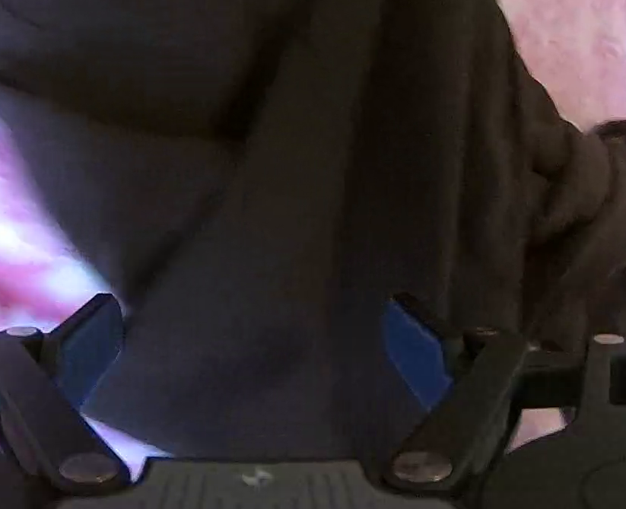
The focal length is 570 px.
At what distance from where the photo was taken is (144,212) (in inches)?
6.50

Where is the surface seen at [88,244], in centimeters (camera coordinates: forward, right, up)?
(16.6, -6.9, 0.2)

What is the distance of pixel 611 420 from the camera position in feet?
0.232

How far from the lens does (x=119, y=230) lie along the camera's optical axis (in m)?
0.165

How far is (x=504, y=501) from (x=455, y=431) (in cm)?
1.6

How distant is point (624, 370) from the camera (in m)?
0.090

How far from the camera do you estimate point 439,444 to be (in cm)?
7.2

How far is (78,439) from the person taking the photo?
6.8cm

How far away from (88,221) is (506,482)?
5.59 inches

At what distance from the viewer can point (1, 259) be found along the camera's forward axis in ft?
0.531

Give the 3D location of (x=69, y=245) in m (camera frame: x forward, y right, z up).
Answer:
(0.172, -0.078, 0.002)

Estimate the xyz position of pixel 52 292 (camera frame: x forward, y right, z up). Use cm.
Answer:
(17.2, -8.4, -1.4)

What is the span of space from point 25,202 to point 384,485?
15.0cm

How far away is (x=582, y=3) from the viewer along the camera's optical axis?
1.352 feet

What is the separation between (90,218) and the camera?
0.537 ft
